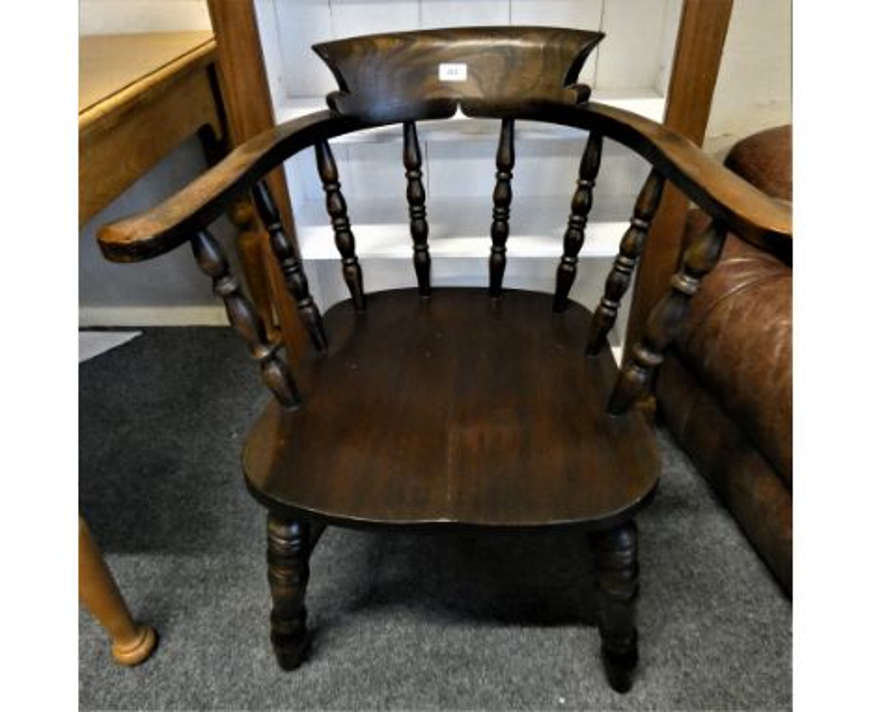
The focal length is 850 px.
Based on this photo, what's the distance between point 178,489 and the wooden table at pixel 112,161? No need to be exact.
51cm

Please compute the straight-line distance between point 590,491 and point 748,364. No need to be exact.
34cm

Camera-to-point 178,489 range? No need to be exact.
126cm

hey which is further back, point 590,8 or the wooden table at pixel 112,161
point 590,8

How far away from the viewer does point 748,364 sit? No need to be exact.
103cm

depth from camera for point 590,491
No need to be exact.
81cm

